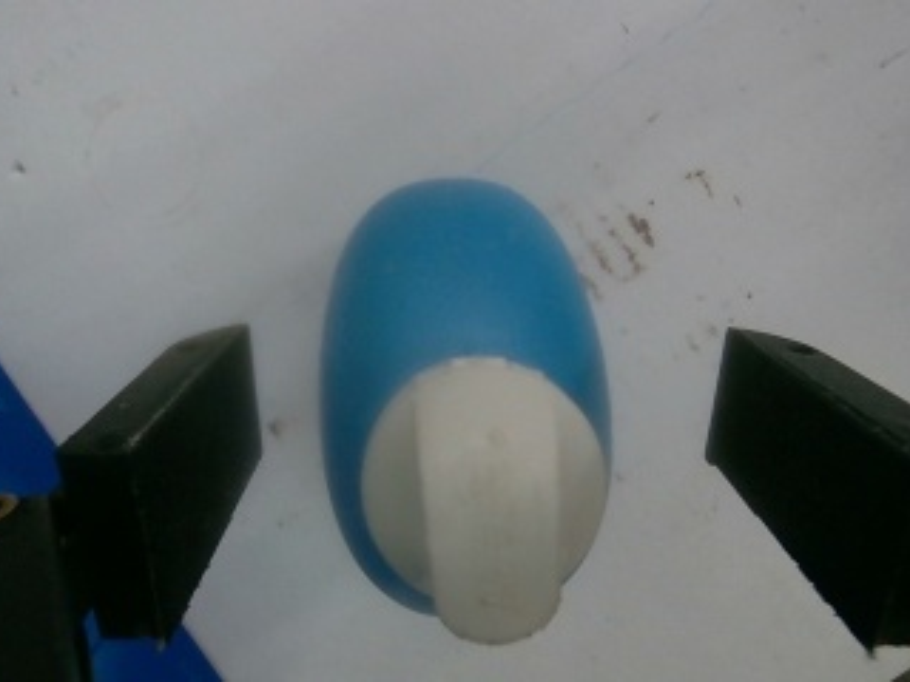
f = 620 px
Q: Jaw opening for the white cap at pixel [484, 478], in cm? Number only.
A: 3.1
